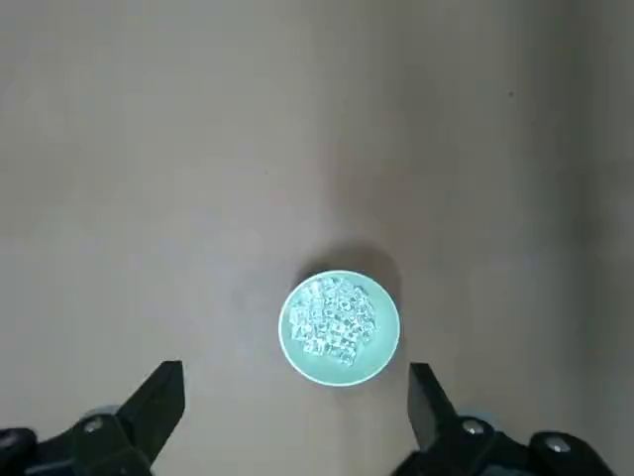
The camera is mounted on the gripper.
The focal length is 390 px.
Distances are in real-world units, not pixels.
Q1. From pixel (489, 445), how far is pixel (437, 333)? Roughly is fine.
A1. 0.41 meters

Q2. Who's closer to the camera, pixel (489, 445) or pixel (264, 73)?
A2. pixel (489, 445)

Q3. please estimate depth for pixel (437, 333)
Roughly is fine.
A3. 0.48 meters

Q4. Between pixel (554, 148) and pixel (264, 73), what's the distance? Roughly is fine.
A4. 0.35 meters

